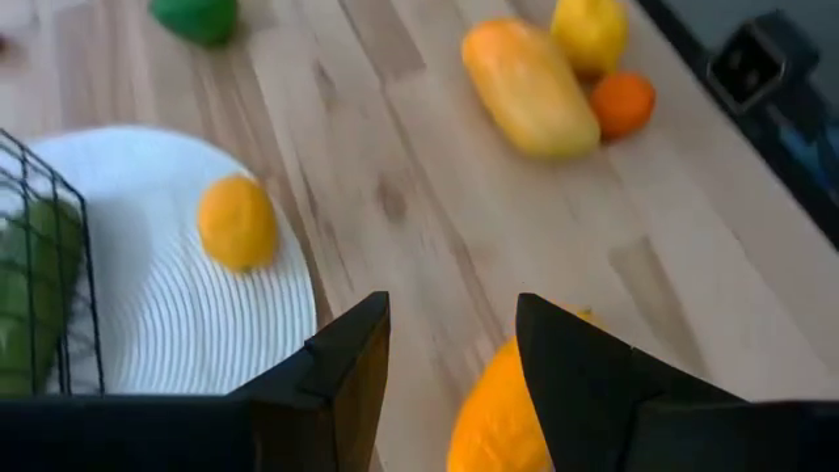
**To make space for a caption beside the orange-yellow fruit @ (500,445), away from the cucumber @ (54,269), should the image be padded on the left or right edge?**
Right.

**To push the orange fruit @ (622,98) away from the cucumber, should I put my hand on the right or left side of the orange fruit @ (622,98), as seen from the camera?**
Left.

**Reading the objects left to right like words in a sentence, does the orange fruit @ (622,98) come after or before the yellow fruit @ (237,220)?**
After.

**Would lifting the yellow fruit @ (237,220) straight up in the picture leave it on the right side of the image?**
No.

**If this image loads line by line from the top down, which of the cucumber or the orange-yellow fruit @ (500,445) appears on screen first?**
The cucumber.

